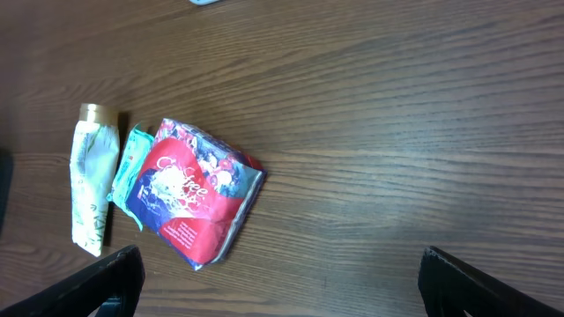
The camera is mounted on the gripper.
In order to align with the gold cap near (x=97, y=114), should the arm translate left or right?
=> left
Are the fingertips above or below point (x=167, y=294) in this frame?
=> above
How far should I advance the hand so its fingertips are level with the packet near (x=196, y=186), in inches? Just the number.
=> 7.1
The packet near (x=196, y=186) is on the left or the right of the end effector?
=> left
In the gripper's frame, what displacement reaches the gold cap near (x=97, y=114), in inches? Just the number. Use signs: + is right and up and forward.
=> -10.2, -1.5, 12.4
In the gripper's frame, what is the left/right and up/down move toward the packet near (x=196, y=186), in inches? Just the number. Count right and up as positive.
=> -3.4, -3.0
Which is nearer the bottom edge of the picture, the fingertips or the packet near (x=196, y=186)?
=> the fingertips
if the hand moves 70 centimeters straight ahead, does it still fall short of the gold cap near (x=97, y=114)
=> no
